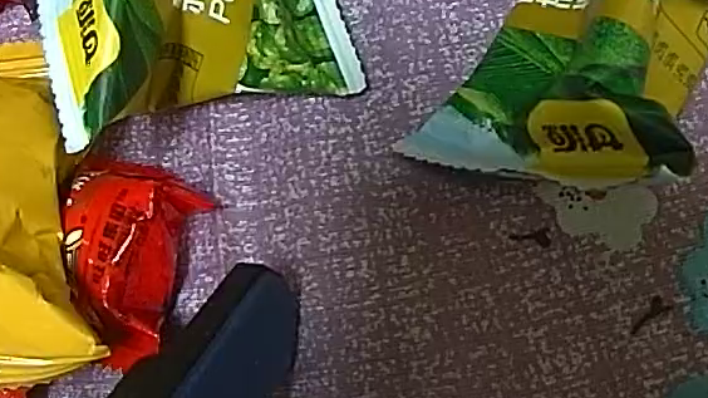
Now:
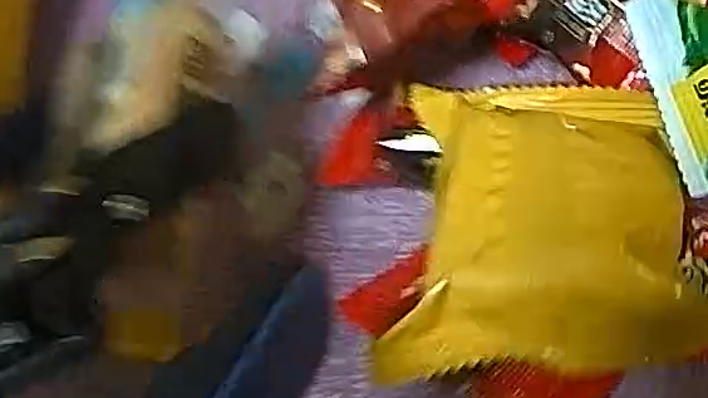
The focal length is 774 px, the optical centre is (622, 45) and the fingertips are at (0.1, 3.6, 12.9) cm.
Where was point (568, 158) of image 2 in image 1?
out of view
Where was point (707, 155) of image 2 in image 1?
[83, 96]
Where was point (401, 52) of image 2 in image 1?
out of view
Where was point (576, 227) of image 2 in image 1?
out of view
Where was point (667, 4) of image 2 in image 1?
out of view
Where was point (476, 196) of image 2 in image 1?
out of view
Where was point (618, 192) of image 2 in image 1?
out of view
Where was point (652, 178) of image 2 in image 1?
[14, 136]
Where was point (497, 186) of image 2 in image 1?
out of view
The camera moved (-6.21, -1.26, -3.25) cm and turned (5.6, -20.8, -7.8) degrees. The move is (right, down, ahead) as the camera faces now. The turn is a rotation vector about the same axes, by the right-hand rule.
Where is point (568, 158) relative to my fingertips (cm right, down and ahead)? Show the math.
Match in image 1: out of view, so can't triangulate
Depth ≈ 15.1 cm
Right of the camera = (x − centre x) × depth / focal length = (568 − 622) × 15.1 / 774 = -1.1 cm
Down from the camera = (y − centre y) × depth / focal length = (158 − 45) × 15.1 / 774 = 2.2 cm
Offset = (right, down, depth) − fingertips = (-1.1, 2.2, 15.1) − (0.1, 3.6, 12.9) = (-1.2, -1.4, 2.2) cm
Would closing now pinch that exact spot? no
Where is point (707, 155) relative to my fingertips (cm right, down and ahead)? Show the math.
Match in image 1: (83, 96)
Lens distortion: too large to triangulate
Depth ≈ 15.5 cm
Right of the camera = (x − centre x) × depth / focal length = (707 − 622) × 15.5 / 774 = 1.7 cm
Down from the camera = (y − centre y) × depth / focal length = (155 − 45) × 15.5 / 774 = 2.2 cm
Offset = (right, down, depth) − fingertips = (1.7, 2.2, 15.5) − (0.1, 3.6, 12.9) = (1.6, -1.4, 2.6) cm
Would closing now pinch that exact spot? no
